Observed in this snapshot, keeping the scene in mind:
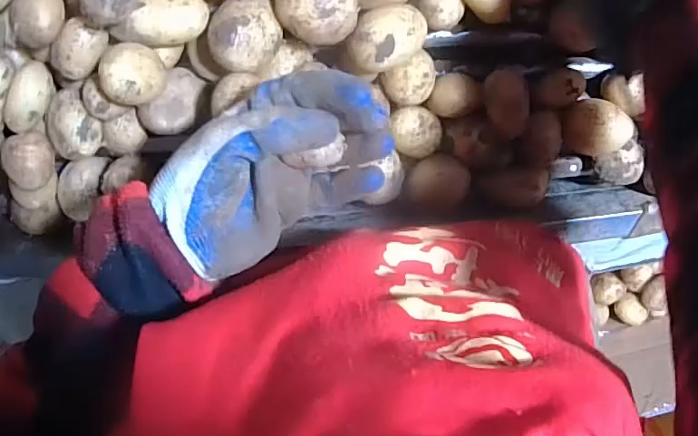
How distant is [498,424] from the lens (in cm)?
15.9

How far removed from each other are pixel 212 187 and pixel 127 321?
9.1 cm

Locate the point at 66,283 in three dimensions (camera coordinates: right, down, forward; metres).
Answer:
(-0.166, 0.042, 0.297)

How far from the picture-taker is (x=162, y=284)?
11.59 inches

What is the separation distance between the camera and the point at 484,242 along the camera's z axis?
1.188ft

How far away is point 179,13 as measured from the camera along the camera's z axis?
13.80 inches

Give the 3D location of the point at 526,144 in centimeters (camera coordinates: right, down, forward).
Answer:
(14.3, -5.8, 43.2)

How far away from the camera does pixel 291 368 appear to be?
21.9cm

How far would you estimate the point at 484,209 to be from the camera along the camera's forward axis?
0.459 m

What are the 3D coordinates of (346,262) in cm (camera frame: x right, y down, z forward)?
(-0.1, 2.5, 31.4)

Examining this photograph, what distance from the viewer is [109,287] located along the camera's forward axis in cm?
29.0

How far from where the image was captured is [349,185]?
0.337m

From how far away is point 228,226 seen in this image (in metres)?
0.316
